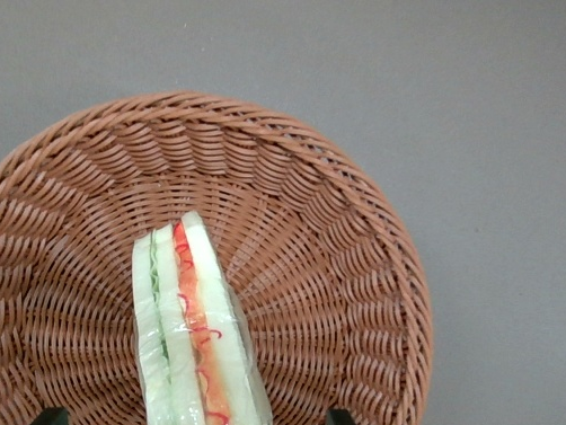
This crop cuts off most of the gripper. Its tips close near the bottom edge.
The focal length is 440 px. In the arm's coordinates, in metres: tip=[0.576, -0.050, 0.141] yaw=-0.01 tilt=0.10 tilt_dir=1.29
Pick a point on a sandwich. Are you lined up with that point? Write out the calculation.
Sandwich: pixel (196, 360)
Going straight down, the gripper lands at: (203, 391)
Error right in the image ~ -0.004 m
Error up in the image ~ 0.011 m
Image right, in the arm's axes = (cos(yaw), sin(yaw)) = (cos(-0.01), sin(-0.01)) = (1.000, -0.010)
Image up, in the arm's axes = (-sin(yaw), cos(yaw)) = (0.010, 1.000)
Move = error right * image right + error up * image up = -0.004 * (1.000, -0.010) + 0.011 * (0.010, 1.000) = (-0.004, 0.011) m
New position = tip + move = (0.576, -0.050) + (-0.004, 0.011) = (0.572, -0.039) m
Distance to move = sqrt((-0.004)**2 + 0.011**2) = 0.012 m
Lined up (within 0.02 m)? 0.012 < 0.02, so yes
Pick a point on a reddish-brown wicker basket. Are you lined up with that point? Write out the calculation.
Reddish-brown wicker basket: pixel (38, 282)
Going straight down, the gripper lands at: (203, 391)
Error right in the image ~ -0.113 m
Error up in the image ~ 0.041 m
Image right, in the arm's axes = (cos(yaw), sin(yaw)) = (cos(-0.01), sin(-0.01)) = (1.000, -0.010)
Image up, in the arm's axes = (-sin(yaw), cos(yaw)) = (0.010, 1.000)
Move = error right * image right + error up * image up = -0.113 * (1.000, -0.010) + 0.041 * (0.010, 1.000) = (-0.113, 0.042) m
New position = tip + move = (0.576, -0.050) + (-0.113, 0.042) = (0.463, -0.008) m
Distance to move = sqrt((-0.113)**2 + 0.042**2) = 0.121 m
Lined up (within 0.02 m)? 0.121 >= 0.02, so no
